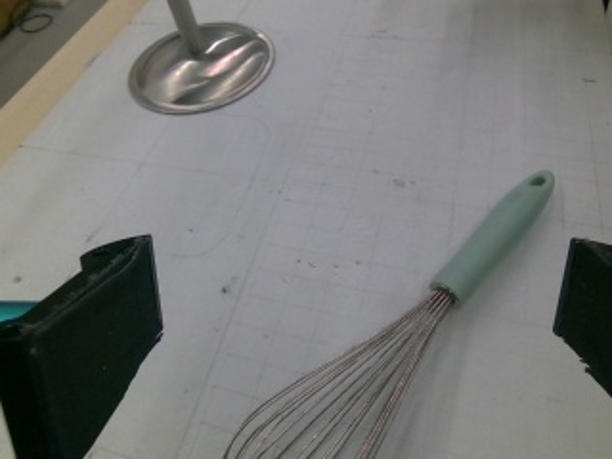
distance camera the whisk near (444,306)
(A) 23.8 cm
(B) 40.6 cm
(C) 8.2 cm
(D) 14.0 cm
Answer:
A
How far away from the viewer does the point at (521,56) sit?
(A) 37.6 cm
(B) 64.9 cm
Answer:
A
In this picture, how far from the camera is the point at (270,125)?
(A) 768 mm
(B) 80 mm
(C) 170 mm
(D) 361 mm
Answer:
D
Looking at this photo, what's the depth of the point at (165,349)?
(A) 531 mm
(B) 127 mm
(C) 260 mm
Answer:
C
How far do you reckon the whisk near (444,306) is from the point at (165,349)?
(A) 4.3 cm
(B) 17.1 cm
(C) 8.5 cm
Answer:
B
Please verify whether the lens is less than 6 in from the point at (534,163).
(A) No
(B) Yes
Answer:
A
